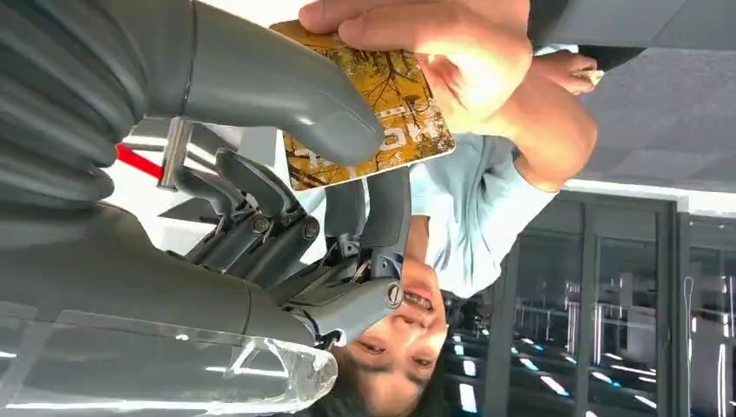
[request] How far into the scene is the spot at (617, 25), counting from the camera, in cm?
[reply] Somewhere near 47 centimeters.
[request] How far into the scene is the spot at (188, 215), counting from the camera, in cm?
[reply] Somewhere near 103 centimeters.
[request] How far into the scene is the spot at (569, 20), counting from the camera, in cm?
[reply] Somewhere near 47 centimeters.
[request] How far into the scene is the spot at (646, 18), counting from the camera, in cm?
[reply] Somewhere near 45 centimeters.
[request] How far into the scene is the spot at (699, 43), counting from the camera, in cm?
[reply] Somewhere near 47 centimeters.
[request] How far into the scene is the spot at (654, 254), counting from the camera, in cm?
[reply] Somewhere near 316 centimeters.
